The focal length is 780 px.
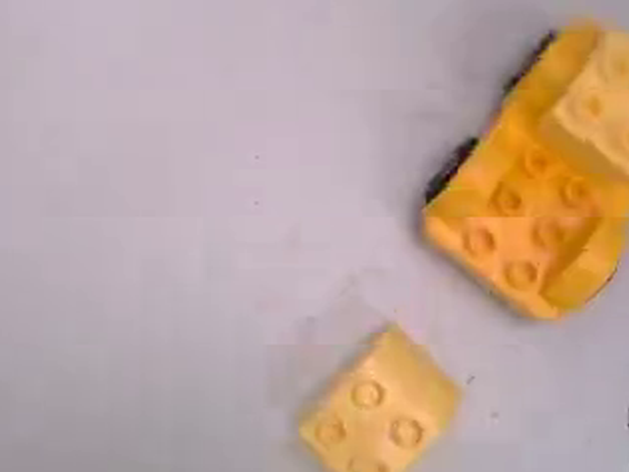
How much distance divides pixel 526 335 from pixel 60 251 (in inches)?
6.19

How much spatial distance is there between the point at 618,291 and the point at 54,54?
0.688ft

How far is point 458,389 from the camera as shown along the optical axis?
0.824ft

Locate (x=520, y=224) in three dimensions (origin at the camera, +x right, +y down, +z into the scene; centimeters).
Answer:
(6.4, -0.4, 25.0)

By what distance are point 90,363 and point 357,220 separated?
100mm

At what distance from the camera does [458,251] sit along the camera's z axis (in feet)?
0.820

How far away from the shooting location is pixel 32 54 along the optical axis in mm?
262

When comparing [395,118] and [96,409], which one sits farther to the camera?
[395,118]

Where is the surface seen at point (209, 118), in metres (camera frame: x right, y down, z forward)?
(-0.036, -0.041, 0.265)

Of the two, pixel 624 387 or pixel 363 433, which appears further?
pixel 624 387

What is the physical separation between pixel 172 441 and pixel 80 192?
8.7 cm

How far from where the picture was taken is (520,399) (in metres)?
0.265

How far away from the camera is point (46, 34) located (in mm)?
263

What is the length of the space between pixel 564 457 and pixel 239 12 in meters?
0.184

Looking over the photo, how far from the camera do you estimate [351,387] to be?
23.9 cm

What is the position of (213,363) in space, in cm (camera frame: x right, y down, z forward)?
(-3.3, 4.1, 25.6)

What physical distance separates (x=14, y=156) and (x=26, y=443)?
94mm

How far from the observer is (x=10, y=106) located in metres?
0.259

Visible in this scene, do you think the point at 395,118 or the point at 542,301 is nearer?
the point at 542,301

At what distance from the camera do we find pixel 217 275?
260mm

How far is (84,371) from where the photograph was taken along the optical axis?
0.252 meters
